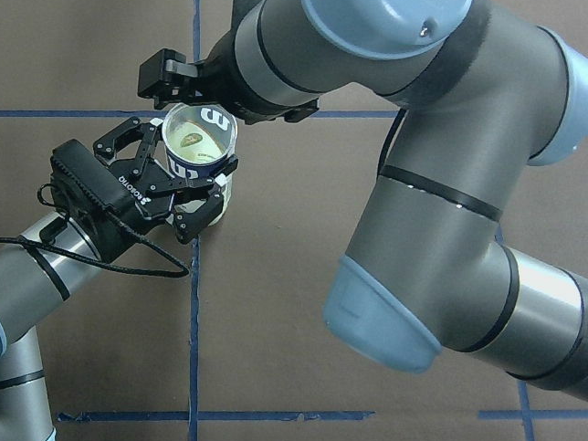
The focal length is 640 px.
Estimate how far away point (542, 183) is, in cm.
86.2
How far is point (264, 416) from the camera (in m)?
0.758
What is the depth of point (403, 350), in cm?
36.8
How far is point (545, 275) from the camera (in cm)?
38.9
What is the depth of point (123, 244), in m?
0.610
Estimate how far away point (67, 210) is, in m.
0.578
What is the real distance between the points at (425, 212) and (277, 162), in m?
0.512
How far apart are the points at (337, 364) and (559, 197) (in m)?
0.380
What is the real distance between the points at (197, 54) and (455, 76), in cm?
61.2
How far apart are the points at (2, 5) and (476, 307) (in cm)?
82.7
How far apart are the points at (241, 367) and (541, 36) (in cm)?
53.4
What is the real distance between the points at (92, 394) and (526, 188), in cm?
62.5
